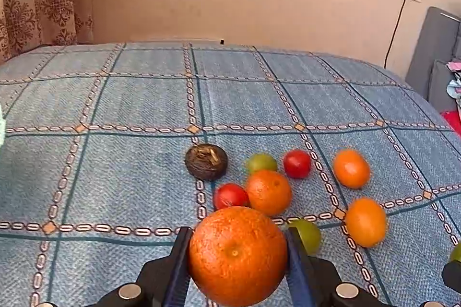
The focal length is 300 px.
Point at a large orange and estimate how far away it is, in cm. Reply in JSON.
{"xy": [349, 167], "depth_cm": 27.6}
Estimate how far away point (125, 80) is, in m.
0.376
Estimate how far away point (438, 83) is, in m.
1.298
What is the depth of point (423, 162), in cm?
33.2
